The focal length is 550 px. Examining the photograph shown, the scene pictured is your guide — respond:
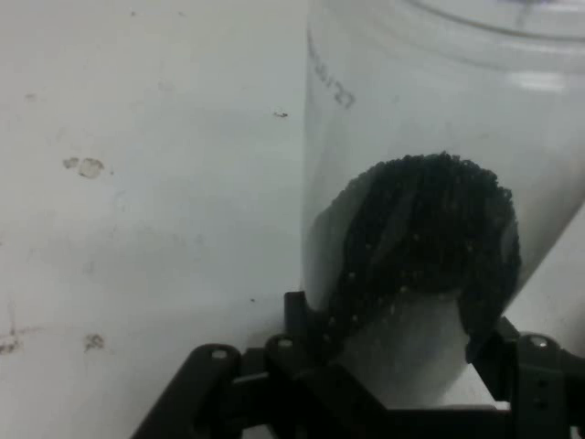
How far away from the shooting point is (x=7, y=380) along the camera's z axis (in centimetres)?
21.7

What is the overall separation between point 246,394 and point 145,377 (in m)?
0.101

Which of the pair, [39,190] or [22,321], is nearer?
[22,321]

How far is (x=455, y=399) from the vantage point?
0.213 meters

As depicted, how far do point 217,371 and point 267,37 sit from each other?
262 millimetres

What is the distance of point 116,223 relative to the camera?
25.9cm

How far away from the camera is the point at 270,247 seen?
25.3cm

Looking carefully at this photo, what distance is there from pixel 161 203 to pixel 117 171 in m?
0.031

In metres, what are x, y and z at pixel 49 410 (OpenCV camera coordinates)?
(-0.092, 0.072, 0.210)

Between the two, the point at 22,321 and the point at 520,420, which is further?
the point at 22,321

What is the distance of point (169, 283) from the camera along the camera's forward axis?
24.2 centimetres

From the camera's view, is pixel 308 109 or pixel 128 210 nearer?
pixel 128 210

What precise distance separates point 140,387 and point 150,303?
0.118 ft

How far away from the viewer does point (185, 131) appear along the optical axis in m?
0.294

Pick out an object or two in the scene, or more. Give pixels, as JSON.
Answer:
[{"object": "jar", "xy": [440, 184]}, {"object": "granules", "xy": [430, 237]}]

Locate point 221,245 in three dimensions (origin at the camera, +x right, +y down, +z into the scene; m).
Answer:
(-0.033, 0.012, 0.253)

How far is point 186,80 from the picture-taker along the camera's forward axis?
31.7 centimetres

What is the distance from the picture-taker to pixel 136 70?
321 mm
